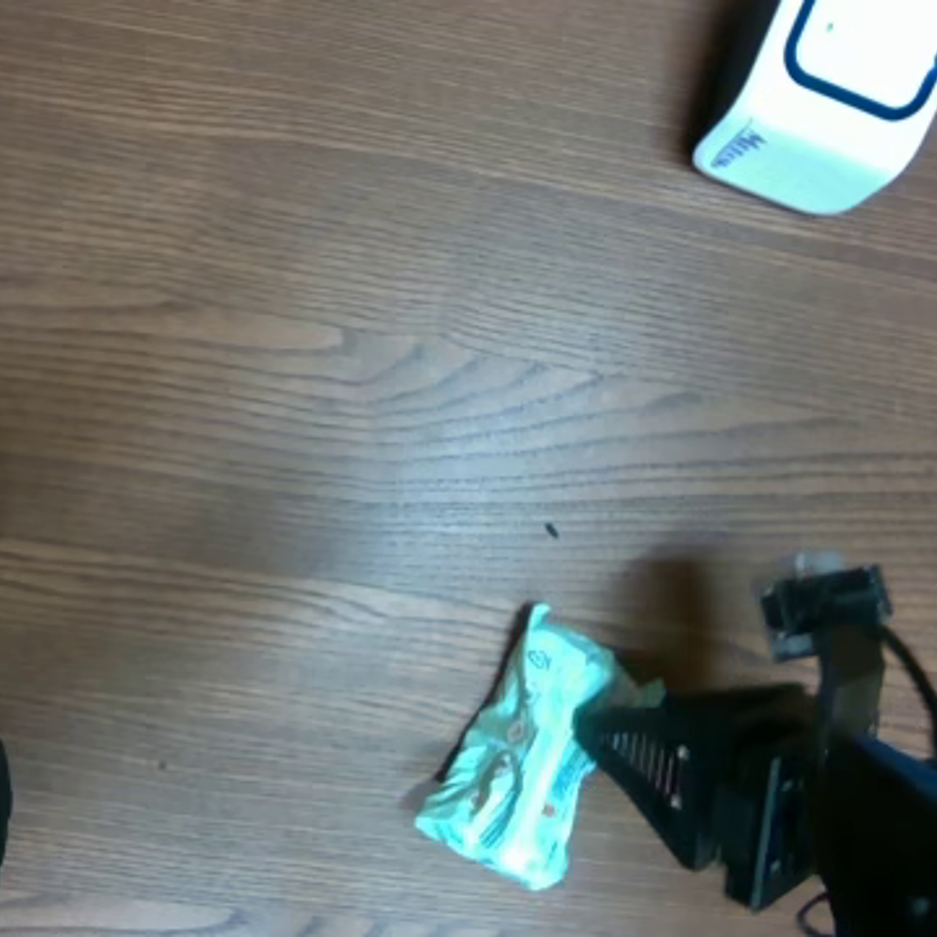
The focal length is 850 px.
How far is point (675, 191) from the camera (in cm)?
43.5
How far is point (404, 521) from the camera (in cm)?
41.4
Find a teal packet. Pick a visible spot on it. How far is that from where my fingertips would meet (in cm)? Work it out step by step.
Where the fingertips would meet: pixel (393, 770), depth: about 9.5 cm
Teal packet: pixel (495, 815), depth: about 38.6 cm
Ahead = object depth - fingertip depth = 38.6 - 9.5 = 29.1 cm
Right of the fingertips: about 4.4 cm
Down from the fingertips: about 12.4 cm
Straight-line distance = sqrt(ahead^2 + right^2 + down^2) = sqrt(29.1^2 + 4.4^2 + 12.4^2) = 31.9 cm
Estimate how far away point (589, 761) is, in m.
0.402
